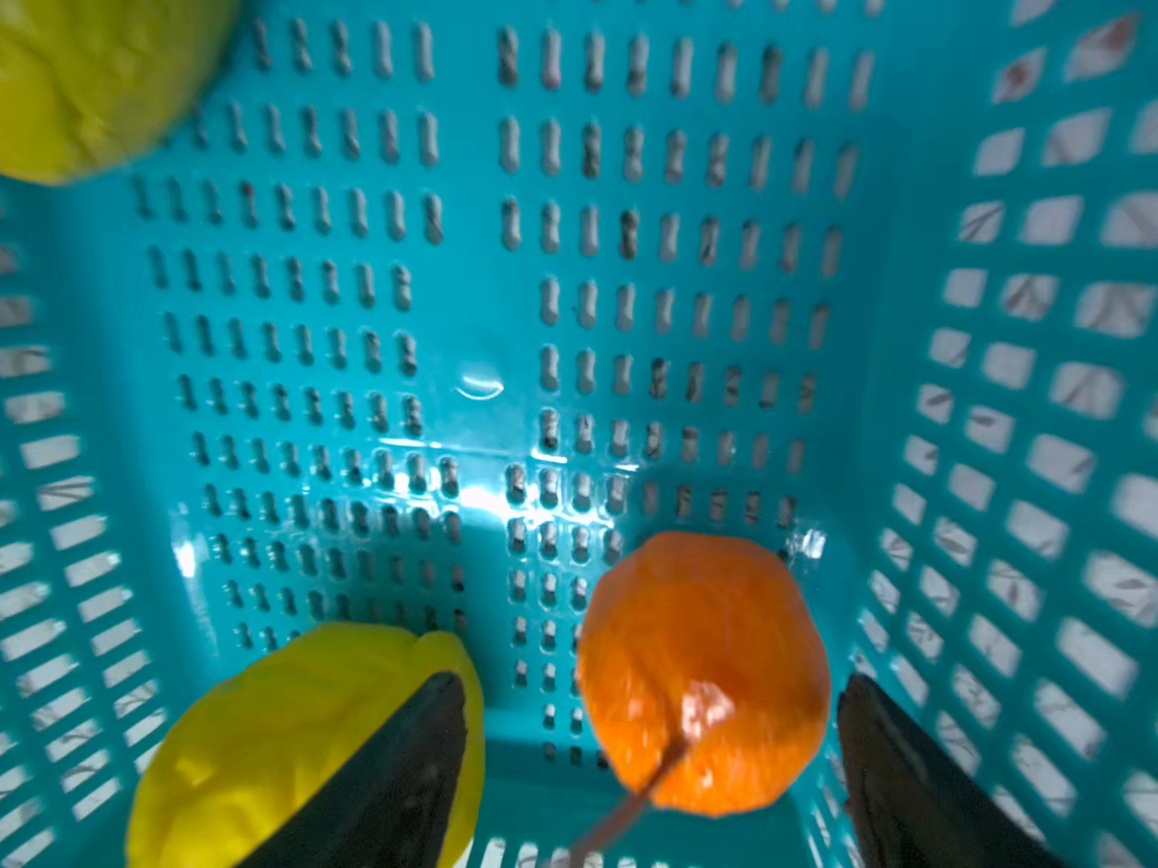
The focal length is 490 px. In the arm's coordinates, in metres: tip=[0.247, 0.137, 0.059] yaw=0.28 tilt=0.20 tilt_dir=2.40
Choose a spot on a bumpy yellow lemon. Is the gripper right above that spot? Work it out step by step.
Bumpy yellow lemon: at (82, 77)
Spot straight below the gripper: (647, 697)
Error right in the picture ≈ -0.103 m
Error up in the picture ≈ 0.106 m
Picture right, in the arm's axes = (cos(yaw), sin(yaw)) = (cos(0.28), sin(0.28)) = (0.961, 0.276)
Picture up, in the arm's axes = (-sin(yaw), cos(yaw)) = (-0.276, 0.961)
Move = error right * picture right + error up * picture up = -0.103 * (0.961, 0.276) + 0.106 * (-0.276, 0.961) = (-0.128, 0.073) m
Goal = tip + move = (0.247, 0.137) + (-0.128, 0.073) = (0.119, 0.210) m
Distance to move = sqrt((-0.128)^2 + 0.073^2) = 0.147 m
Lined up (within 0.02 m)? 0.147 >= 0.02, so no
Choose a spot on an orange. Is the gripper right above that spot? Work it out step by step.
Orange: at (703, 656)
Spot straight below the gripper: (647, 697)
Error right in the picture ≈ 0.010 m
Error up in the picture ≈ 0.007 m
Picture right, in the arm's axes = (cos(yaw), sin(yaw)) = (cos(0.28), sin(0.28)) = (0.961, 0.276)
Picture up, in the arm's axes = (-sin(yaw), cos(yaw)) = (-0.276, 0.961)
Move = error right * picture right + error up * picture up = 0.010 * (0.961, 0.276) + 0.007 * (-0.276, 0.961) = (0.008, 0.009) m
Goal = tip + move = (0.247, 0.137) + (0.008, 0.009) = (0.255, 0.146) m
Distance to move = sqrt(0.008^2 + 0.009^2) = 0.012 m
Lined up (within 0.02 m)? 0.012 < 0.02, so yes
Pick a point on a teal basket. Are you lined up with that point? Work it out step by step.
Teal basket: at (887, 286)
Spot straight below the gripper: (647, 697)
Error right in the picture ≈ 0.050 m
Error up in the picture ≈ 0.072 m
Picture right, in the arm's axes = (cos(yaw), sin(yaw)) = (cos(0.28), sin(0.28)) = (0.961, 0.276)
Picture up, in the arm's axes = (-sin(yaw), cos(yaw)) = (-0.276, 0.961)
Move = error right * picture right + error up * picture up = 0.050 * (0.961, 0.276) + 0.072 * (-0.276, 0.961) = (0.028, 0.083) m
Goal = tip + move = (0.247, 0.137) + (0.028, 0.083) = (0.275, 0.220) m
Distance to move = sqrt(0.028^2 + 0.083^2) = 0.088 m
Lined up (within 0.02 m)? 0.088 >= 0.02, so no
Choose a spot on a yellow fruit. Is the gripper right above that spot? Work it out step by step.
Yellow fruit: at (261, 741)
Spot straight below the gripper: (647, 697)
Error right in the picture ≈ -0.085 m
Error up in the picture ≈ -0.016 m
Picture right, in the arm's axes = (cos(yaw), sin(yaw)) = (cos(0.28), sin(0.28)) = (0.961, 0.276)
Picture up, in the arm's axes = (-sin(yaw), cos(yaw)) = (-0.276, 0.961)
Move = error right * picture right + error up * picture up = -0.085 * (0.961, 0.276) + (-0.016) * (-0.276, 0.961) = (-0.077, -0.039) m
Goal = tip + move = (0.247, 0.137) + (-0.077, -0.039) = (0.170, 0.098) m
Distance to move = sqrt((-0.077)^2 + (-0.039)^2) = 0.086 m
Lined up (within 0.02 m)? 0.086 >= 0.02, so no
